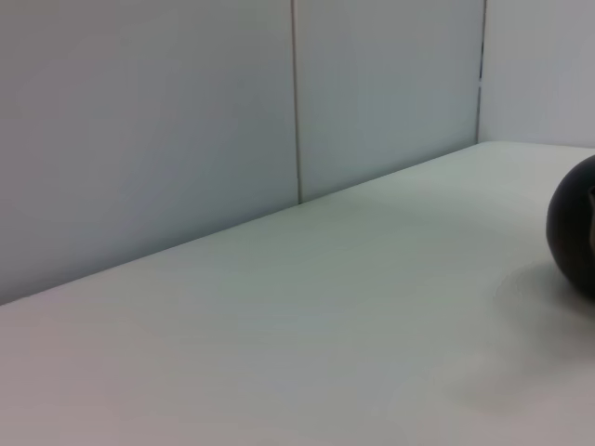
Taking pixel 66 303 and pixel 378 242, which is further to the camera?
pixel 378 242

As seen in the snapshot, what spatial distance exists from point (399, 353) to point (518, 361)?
60mm

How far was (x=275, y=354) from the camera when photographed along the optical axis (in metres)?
0.317

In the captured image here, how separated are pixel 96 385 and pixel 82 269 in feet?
0.555

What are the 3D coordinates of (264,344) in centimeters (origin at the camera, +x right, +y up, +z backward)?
(-1.5, -6.9, -32.8)

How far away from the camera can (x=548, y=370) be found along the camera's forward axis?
28.8 cm

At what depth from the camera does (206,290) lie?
0.406 m

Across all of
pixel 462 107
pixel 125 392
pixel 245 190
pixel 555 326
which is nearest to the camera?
pixel 125 392

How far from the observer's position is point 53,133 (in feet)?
1.349

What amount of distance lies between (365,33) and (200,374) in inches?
18.42

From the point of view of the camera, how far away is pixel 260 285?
408 mm

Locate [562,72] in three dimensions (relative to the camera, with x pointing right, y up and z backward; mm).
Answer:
(372, 209, -784)

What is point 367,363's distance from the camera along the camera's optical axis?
30.2 centimetres

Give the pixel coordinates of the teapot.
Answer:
(574,228)

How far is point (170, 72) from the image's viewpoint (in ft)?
1.540

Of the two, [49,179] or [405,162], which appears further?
[405,162]

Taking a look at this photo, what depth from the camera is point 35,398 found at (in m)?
0.291

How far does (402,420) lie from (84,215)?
29.4 cm
